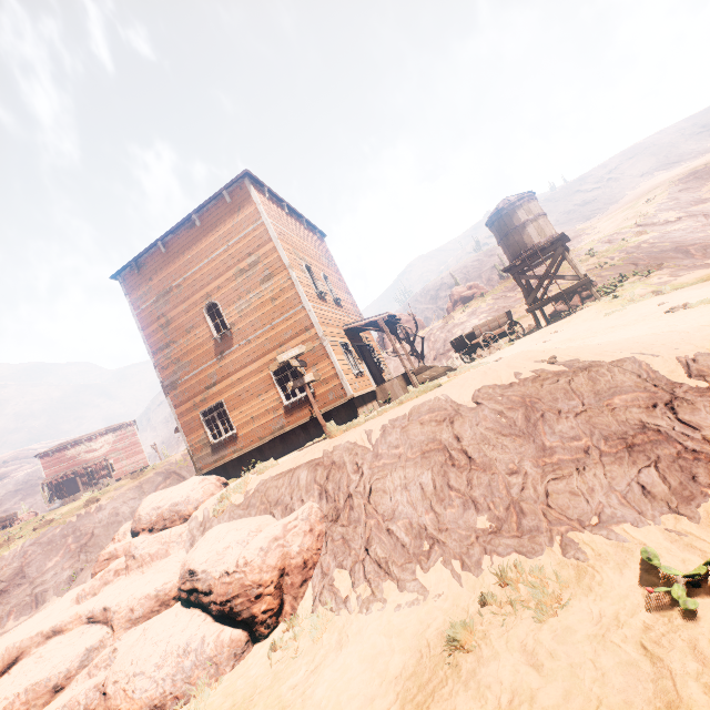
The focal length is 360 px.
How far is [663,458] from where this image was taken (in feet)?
14.6

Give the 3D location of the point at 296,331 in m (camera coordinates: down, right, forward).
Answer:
(-0.95, -2.31, 14.08)

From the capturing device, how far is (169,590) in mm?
7809

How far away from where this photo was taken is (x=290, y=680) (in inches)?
186

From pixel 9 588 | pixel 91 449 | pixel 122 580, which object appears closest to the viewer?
pixel 122 580

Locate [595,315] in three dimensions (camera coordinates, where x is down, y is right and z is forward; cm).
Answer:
(-163, 991, 1465)

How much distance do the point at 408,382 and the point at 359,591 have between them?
10.7 meters

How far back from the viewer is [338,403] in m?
13.4

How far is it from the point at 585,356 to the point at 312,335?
956 centimetres

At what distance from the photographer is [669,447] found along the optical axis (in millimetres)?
4480

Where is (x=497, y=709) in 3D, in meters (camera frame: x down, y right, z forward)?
(3.05, 1.23, 3.06)

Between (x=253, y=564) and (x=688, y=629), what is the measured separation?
18.8 feet

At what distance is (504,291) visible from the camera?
109ft

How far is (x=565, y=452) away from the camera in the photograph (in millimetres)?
5172

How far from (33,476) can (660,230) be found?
98.5 metres

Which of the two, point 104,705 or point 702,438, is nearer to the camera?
point 702,438

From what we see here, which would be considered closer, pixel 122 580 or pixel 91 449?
pixel 122 580

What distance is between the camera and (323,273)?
59.4 feet

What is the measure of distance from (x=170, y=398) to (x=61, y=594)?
68.3 ft

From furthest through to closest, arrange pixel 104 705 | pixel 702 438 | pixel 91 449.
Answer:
1. pixel 91 449
2. pixel 104 705
3. pixel 702 438

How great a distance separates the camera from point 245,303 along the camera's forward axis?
583 inches

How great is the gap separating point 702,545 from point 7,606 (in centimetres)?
3792

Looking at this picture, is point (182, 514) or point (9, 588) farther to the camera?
point (9, 588)
